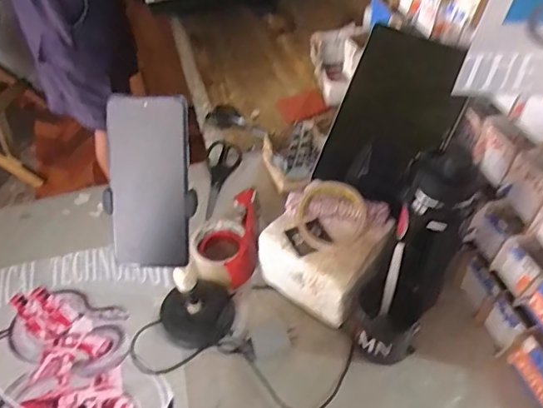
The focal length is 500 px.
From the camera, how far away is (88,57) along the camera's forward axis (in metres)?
1.424

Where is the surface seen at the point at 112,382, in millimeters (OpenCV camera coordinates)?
(-216, 243, 689)

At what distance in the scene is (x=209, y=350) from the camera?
70.5 cm

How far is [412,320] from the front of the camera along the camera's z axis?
2.043 feet

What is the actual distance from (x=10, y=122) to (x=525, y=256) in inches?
90.37

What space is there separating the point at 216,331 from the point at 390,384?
250 millimetres

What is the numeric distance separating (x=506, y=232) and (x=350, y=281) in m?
0.202

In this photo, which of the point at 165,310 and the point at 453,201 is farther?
the point at 165,310

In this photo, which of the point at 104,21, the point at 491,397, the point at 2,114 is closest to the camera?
the point at 491,397

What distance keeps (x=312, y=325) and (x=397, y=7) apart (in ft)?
1.701

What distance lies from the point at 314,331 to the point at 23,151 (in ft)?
6.575

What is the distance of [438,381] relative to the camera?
0.662 metres

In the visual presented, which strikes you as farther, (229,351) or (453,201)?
(229,351)

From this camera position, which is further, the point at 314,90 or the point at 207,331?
the point at 314,90

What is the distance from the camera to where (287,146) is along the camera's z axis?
2.988ft

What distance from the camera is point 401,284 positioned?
659 millimetres

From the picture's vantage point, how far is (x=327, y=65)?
44.17 inches

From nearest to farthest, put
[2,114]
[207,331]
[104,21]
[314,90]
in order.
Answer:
1. [207,331]
2. [314,90]
3. [104,21]
4. [2,114]

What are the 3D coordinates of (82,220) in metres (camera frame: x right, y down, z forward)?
(-0.342, 0.029, 0.919)

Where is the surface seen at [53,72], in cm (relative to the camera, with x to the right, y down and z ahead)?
(-60.4, -36.3, 140.4)

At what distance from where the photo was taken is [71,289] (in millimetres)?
794

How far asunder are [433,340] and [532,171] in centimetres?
26.8

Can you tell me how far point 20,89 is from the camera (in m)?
2.335
